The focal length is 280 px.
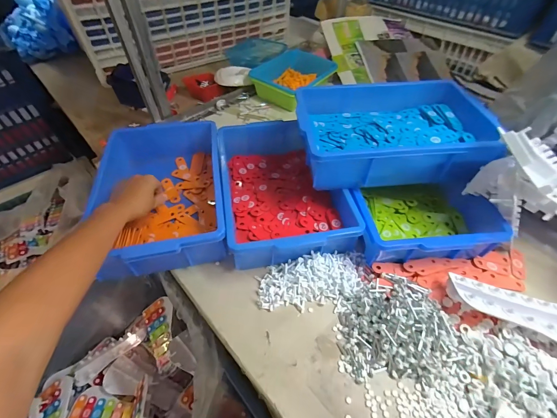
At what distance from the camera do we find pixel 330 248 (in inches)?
21.10

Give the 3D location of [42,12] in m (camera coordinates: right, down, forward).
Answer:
(-1.013, -0.841, 1.183)

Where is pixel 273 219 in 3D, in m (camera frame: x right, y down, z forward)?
(-0.010, 0.023, 0.576)

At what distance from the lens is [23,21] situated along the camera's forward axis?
123.8 centimetres

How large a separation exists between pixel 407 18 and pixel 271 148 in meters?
0.94

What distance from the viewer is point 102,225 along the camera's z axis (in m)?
0.42

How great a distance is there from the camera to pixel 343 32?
41.36 inches

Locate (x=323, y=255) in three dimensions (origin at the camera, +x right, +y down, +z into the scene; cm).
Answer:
(8.6, 9.0, 52.9)

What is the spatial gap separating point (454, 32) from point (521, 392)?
4.047ft

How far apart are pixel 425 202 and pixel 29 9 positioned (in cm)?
177.6

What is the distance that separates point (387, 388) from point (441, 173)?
1.274 feet

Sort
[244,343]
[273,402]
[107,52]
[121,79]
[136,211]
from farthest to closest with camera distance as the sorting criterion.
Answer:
1. [107,52]
2. [121,79]
3. [136,211]
4. [244,343]
5. [273,402]

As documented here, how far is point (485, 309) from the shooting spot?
0.42 m

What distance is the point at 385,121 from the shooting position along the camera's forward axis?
620 mm

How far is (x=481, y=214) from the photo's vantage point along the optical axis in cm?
52.5

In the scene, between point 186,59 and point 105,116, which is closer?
point 105,116

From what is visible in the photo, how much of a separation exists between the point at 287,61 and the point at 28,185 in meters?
1.19

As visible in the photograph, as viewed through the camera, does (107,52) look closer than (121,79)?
No

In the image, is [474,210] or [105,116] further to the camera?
[105,116]

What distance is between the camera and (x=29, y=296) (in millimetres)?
293

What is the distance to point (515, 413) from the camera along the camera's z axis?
14.60 inches

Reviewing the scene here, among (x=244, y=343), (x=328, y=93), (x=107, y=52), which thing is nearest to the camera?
(x=244, y=343)

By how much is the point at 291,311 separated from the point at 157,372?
638 millimetres
